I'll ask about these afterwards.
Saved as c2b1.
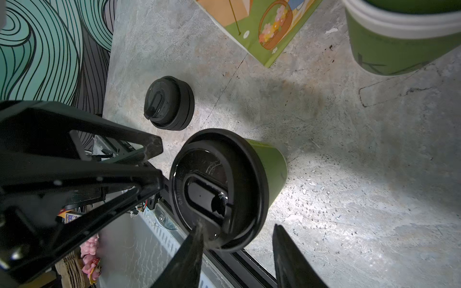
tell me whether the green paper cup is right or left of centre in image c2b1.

right

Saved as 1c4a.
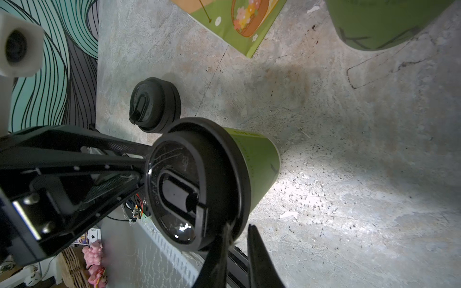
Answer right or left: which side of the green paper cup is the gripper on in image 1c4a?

left

